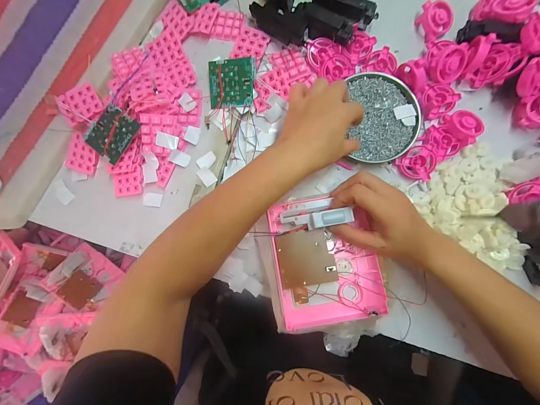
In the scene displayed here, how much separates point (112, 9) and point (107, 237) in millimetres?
371

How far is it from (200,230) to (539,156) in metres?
0.470

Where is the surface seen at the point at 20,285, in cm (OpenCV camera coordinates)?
(-63.9, 21.2, 59.3)

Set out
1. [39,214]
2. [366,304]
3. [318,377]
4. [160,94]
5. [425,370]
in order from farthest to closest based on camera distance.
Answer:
[425,370], [39,214], [160,94], [366,304], [318,377]

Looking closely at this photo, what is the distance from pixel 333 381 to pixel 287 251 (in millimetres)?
150

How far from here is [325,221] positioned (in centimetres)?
28.9

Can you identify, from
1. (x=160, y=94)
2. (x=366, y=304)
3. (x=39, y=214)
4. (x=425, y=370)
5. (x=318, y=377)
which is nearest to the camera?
(x=318, y=377)

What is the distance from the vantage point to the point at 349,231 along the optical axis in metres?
0.295

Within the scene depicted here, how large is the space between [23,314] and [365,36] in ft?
3.217

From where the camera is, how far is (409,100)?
348mm

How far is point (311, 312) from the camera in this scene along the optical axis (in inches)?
12.23

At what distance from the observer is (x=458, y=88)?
0.364 m

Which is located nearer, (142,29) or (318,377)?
(318,377)

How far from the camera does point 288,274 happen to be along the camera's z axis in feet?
1.028

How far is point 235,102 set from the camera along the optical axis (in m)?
0.361

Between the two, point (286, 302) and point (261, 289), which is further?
point (261, 289)

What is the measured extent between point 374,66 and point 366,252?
285mm

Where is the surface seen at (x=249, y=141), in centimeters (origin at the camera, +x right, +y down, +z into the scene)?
(-3.2, -9.6, 36.4)

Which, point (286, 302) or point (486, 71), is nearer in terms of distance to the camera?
point (286, 302)

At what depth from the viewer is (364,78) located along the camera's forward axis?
35.4 cm

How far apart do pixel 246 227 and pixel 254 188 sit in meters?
0.045

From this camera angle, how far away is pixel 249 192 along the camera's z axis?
0.254 m

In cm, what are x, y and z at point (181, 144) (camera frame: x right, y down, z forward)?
(-13.8, -9.0, 36.1)
